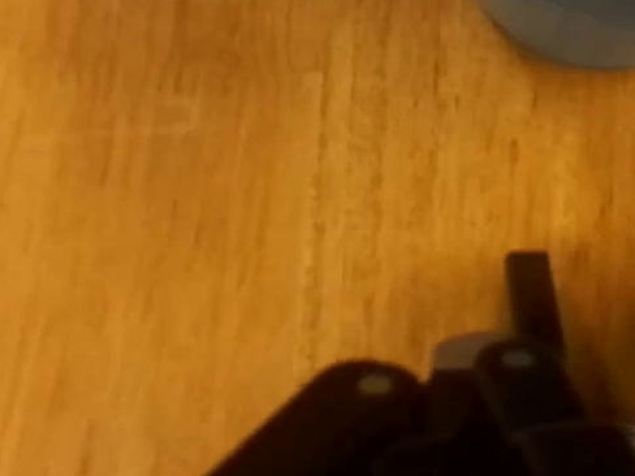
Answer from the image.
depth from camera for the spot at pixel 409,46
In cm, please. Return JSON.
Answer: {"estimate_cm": 17.8}
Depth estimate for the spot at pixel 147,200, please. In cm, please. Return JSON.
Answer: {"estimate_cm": 18.4}
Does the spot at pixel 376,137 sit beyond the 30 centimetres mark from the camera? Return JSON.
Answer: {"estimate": false}
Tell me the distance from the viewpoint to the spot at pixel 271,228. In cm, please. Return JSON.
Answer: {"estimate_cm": 17.9}
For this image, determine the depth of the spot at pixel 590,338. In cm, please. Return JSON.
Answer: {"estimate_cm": 16.5}
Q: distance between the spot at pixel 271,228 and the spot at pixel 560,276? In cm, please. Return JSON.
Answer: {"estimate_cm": 5.3}
